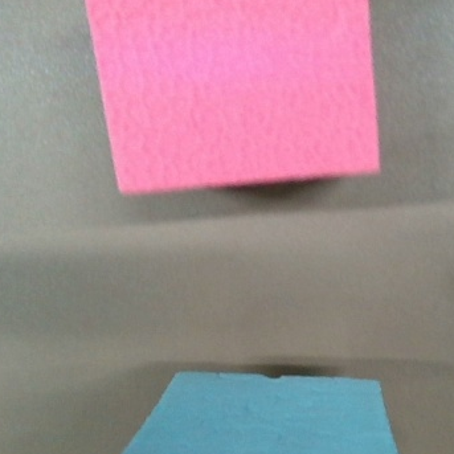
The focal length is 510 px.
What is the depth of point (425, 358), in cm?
18.3
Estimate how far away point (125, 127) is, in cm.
10.9
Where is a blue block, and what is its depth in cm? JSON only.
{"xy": [261, 449], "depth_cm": 11.4}
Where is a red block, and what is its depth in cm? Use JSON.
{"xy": [234, 73], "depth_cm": 10.6}
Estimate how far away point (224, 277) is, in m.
0.178
